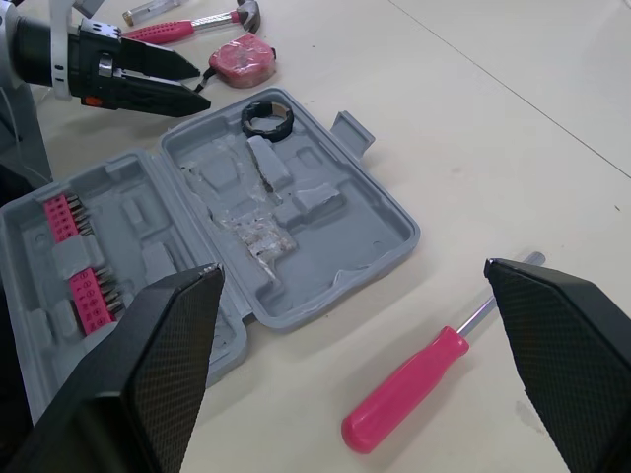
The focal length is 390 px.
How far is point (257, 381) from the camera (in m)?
0.224
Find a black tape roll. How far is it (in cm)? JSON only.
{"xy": [263, 108], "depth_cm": 33.6}
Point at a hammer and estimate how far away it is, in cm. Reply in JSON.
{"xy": [170, 32], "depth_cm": 41.6}
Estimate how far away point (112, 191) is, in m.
0.302
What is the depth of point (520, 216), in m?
0.278
